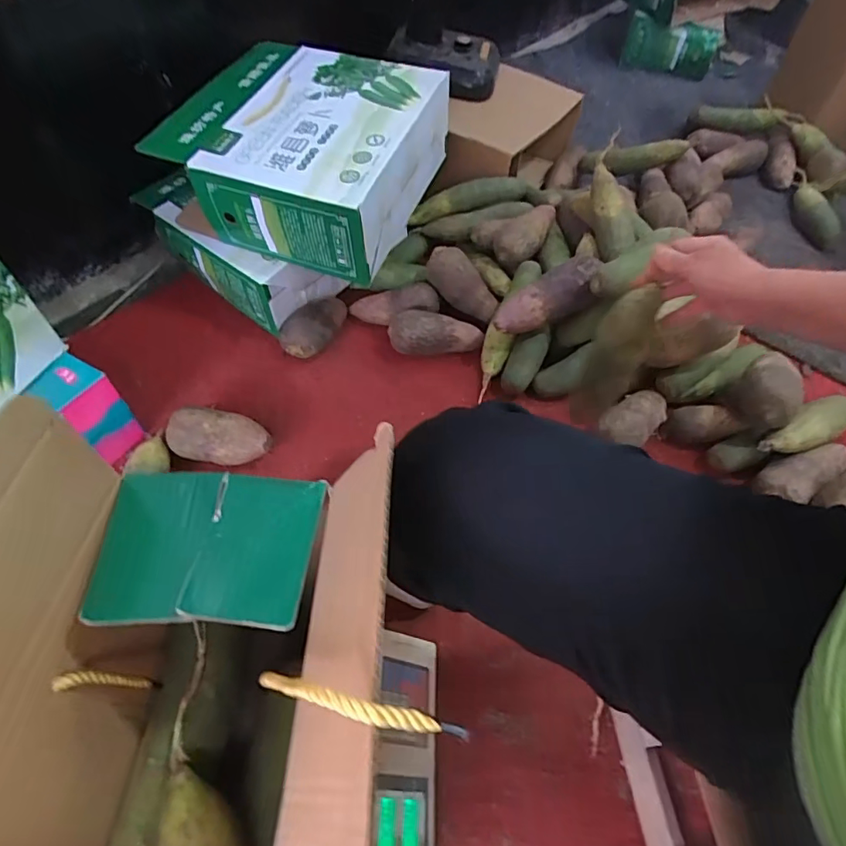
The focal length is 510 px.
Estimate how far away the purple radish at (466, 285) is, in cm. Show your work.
Edges: (432, 251), (490, 320)
Physical size ~ 15.8 cm
Size in the image = sqrt((490 - 432)**2 + (320 - 251)**2) = 90 px
Distance = focal length * physical size / size in the image = 510 * 15.8 / 90 = 89.5 cm
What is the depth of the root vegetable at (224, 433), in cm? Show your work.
Edges: (165, 427), (269, 447)
Physical size ~ 15.1 cm
Size in the image = sqrt((269 - 165)**2 + (447 - 427)**2) = 106 px
Distance = focal length * physical size / size in the image = 510 * 15.1 / 106 = 72.7 cm
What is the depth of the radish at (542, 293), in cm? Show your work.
Edges: (492, 322), (602, 262)
Physical size ~ 19.7 cm
Size in the image = sqrt((602 - 492)**2 + (322 - 262)**2) = 125 px
Distance = focal length * physical size / size in the image = 510 * 19.7 / 125 = 80.4 cm
